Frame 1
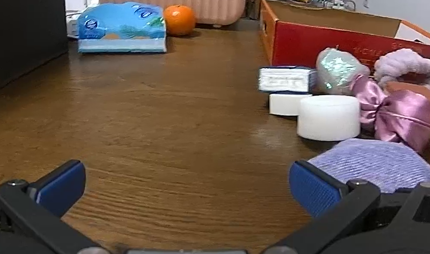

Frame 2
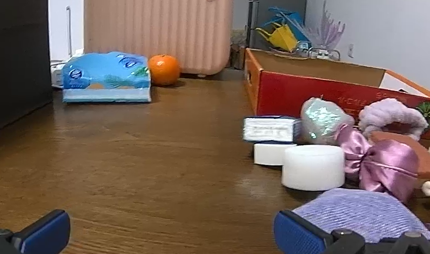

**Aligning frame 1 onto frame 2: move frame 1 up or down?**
down

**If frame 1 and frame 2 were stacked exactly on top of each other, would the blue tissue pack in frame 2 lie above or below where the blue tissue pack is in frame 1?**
below

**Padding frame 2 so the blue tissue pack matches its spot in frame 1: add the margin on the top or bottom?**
bottom

